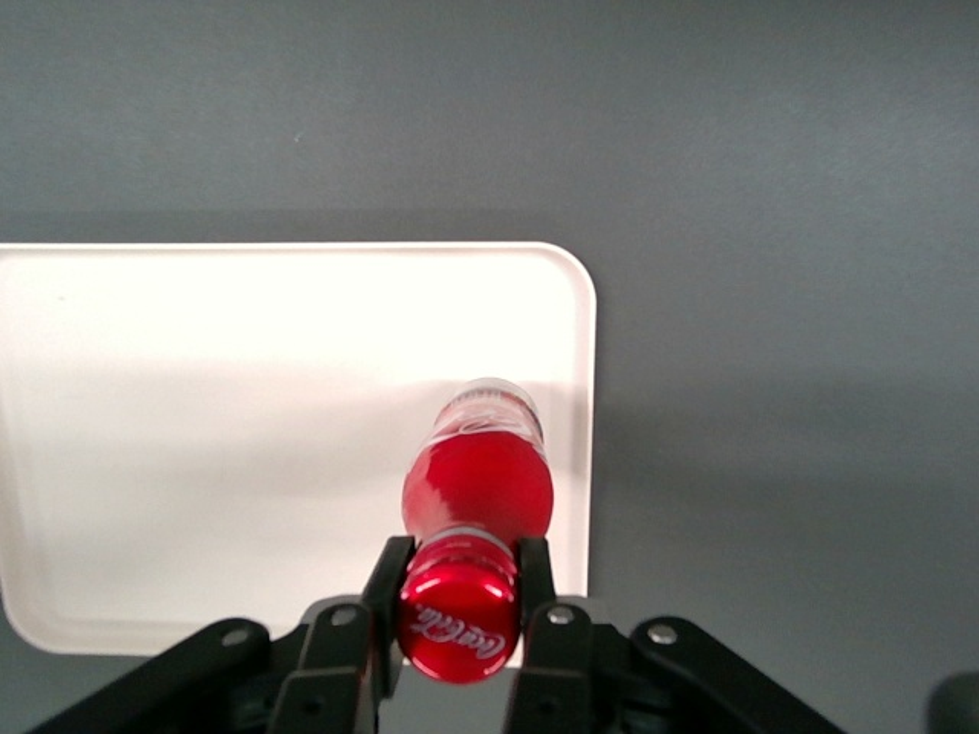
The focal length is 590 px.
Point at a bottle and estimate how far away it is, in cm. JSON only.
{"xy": [478, 496], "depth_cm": 16.2}
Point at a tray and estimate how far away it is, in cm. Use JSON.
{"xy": [219, 409], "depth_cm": 34.3}
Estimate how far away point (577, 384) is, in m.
0.33
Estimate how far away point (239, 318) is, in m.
0.33
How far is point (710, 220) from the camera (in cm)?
32.3
